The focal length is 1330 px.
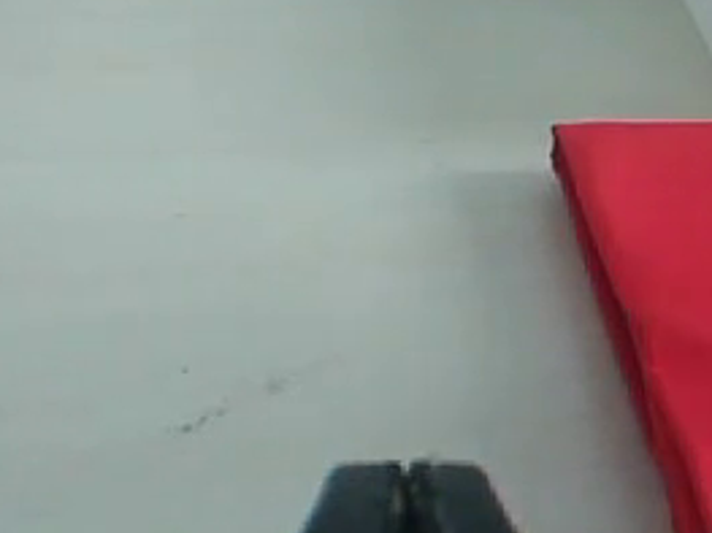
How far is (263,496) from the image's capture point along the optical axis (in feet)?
1.19

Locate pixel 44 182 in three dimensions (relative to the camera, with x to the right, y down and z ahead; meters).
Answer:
(-0.112, -0.030, 0.483)

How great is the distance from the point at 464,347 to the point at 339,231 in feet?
0.24

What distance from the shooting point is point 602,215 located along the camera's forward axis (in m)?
0.43

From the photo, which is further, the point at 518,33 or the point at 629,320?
the point at 518,33

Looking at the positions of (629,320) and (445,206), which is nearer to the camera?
(629,320)

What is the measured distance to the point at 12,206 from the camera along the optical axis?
470 mm

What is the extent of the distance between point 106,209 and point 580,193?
16.4 centimetres

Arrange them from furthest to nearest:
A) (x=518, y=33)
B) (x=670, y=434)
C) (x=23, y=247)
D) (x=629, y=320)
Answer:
(x=518, y=33), (x=23, y=247), (x=629, y=320), (x=670, y=434)

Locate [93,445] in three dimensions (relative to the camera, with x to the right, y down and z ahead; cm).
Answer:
(-7.3, 5.0, 37.8)

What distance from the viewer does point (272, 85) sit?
1.768 ft

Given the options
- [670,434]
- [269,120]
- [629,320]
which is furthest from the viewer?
[269,120]

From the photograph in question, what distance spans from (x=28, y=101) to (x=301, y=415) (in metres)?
0.21

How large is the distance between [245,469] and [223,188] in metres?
0.14

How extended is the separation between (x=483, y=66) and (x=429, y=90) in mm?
31

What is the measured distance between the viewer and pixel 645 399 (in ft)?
1.24

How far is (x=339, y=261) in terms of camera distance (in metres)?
0.44

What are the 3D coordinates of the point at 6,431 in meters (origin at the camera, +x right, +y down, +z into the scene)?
(-0.098, 0.046, 0.382)

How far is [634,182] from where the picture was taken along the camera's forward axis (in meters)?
0.44

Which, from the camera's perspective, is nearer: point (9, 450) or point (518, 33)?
point (9, 450)

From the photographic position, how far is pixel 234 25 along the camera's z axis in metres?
0.58

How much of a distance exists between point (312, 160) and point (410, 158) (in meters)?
0.04

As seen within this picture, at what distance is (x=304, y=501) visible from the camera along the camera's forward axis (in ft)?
1.18
